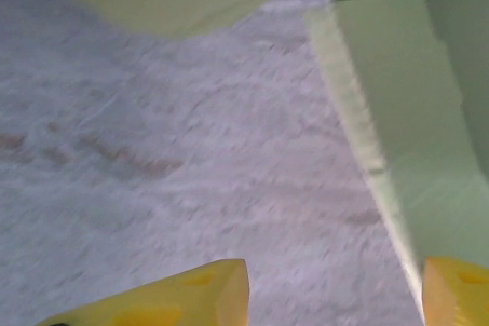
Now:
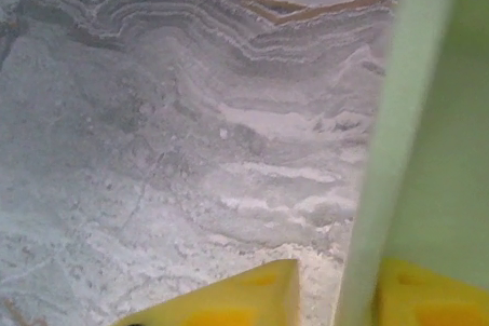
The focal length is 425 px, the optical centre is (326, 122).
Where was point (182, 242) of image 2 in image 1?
[231, 53]
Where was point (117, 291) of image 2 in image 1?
[183, 110]
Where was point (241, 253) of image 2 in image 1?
[285, 51]
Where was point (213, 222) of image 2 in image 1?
[255, 30]
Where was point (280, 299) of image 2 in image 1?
on the gripper
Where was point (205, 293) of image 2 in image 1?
on the gripper
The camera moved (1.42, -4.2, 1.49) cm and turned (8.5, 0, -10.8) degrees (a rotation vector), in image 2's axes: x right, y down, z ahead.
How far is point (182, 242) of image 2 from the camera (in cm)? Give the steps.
In image 1: (231, 53)
Lens distortion: small
With the camera's turn undone = (231, 53) rotated by (-8.5, 0, 10.8) degrees = (241, 100)
Parallax in y = 100 - 242 = -142 px
Pixels from centre = 100 - 122 = -22 px
Depth = (focal length · move down - pixels from centre · move ahead) / parallax = (425 · (-4.2) - (-22) · 1.49) / (-142) = (-1785 - (-32.78)) / (-142) = -1752.22 / (-142) = 12.3 cm
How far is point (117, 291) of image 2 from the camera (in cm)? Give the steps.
In image 1: (183, 110)
Lens distortion: small
With the camera's turn undone = (183, 110) rotated by (-8.5, 0, 10.8) degrees = (182, 146)
Parallax in y = 146 - 291 = -145 px
Pixels from centre = 146 - 122 = 24 px
Depth = (focal length · move down - pixels from centre · move ahead) / parallax = (425 · (-4.2) - 24 · 1.49) / (-145) = (-1785 - 35.76) / (-145) = -1820.76 / (-145) = 12.6 cm
